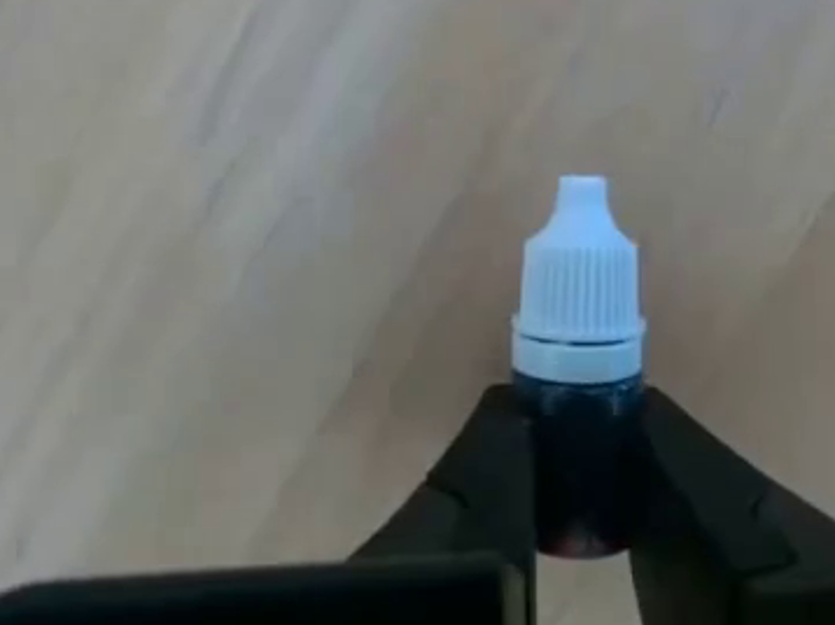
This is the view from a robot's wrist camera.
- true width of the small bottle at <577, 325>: 1.6 centimetres.
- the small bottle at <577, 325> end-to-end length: 4.8 centimetres.
